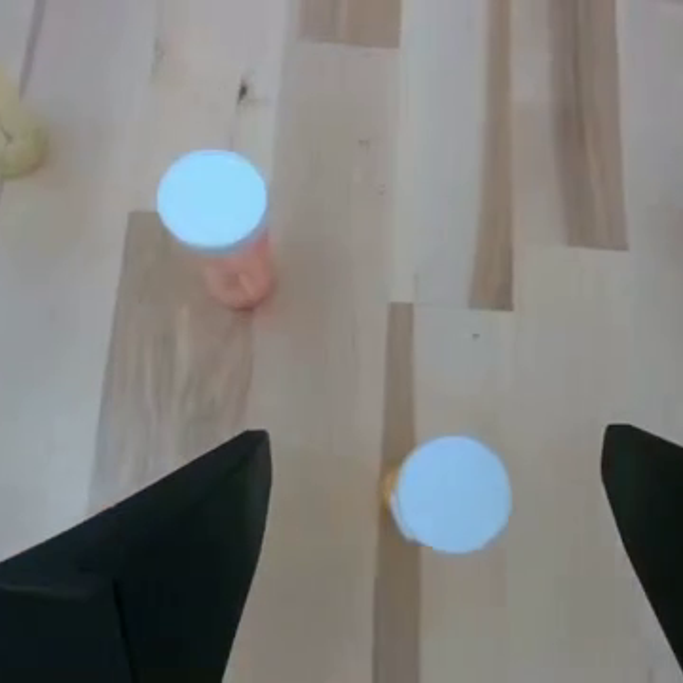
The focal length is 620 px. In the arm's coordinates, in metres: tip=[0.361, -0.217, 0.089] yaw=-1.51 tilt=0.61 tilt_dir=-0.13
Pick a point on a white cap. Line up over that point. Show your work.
White cap: pixel (450, 503)
Where the gripper would land: (405, 466)
Error right in the image ≈ 0.010 m
Error up in the image ≈ -0.009 m
Image right, in the arm's axes = (cos(yaw), sin(yaw)) = (cos(-1.51), sin(-1.51)) = (0.061, -0.998)
Image up, in the arm's axes = (-sin(yaw), cos(yaw)) = (0.998, 0.061)
Move = error right × image right + error up × image up = 0.010 × (0.061, -0.998) + (-0.009) × (0.998, 0.061) = (-0.008, -0.011) m
Target = tip + move = (0.361, -0.217) + (-0.008, -0.011) = (0.353, -0.228) m
Length of the move = √((-0.008)² + (-0.011)²) = 0.014 m
Lined up before moving (within 0.02 m)? 0.014 < 0.02, so yes
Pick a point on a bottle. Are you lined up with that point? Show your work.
Bottle: pixel (213, 186)
Where the gripper would land: (405, 466)
Error right in the image ≈ -0.046 m
Error up in the image ≈ 0.067 m
Image right, in the arm's axes = (cos(yaw), sin(yaw)) = (cos(-1.51), sin(-1.51)) = (0.061, -0.998)
Image up, in the arm's axes = (-sin(yaw), cos(yaw)) = (0.998, 0.061)
Move = error right × image right + error up × image up = -0.046 × (0.061, -0.998) + 0.067 × (0.998, 0.061) = (0.064, 0.050) m
Target = tip + move = (0.361, -0.217) + (0.064, 0.050) = (0.425, -0.167) m
Length of the move = √(0.064² + 0.050²) = 0.081 m
Lined up (within 0.02 m)? 0.081 ≥ 0.02, so no
